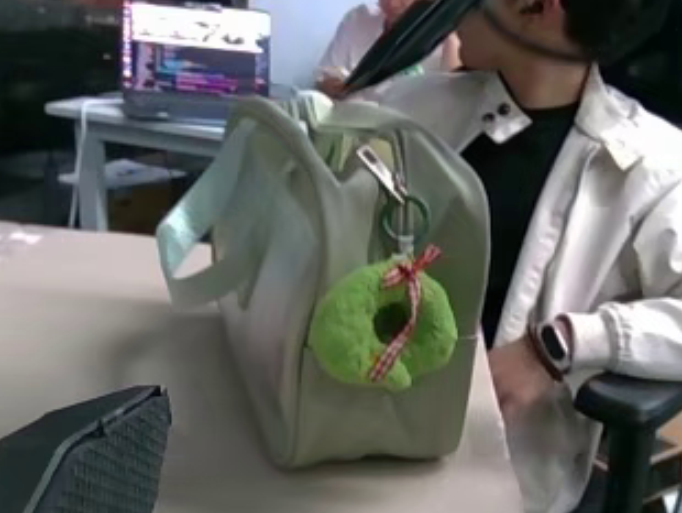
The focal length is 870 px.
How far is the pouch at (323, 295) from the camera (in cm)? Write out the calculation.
True size ≈ 16.9 cm
Edges: (323, 97), (323, 461)
Size in pixels = 461 - 97 = 364 px
Depth = focal length × true size / size in pixels = 870 × 16.9 / 364 = 40.4 cm
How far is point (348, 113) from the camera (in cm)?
40.6
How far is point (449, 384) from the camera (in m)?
0.406
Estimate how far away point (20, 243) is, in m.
0.696
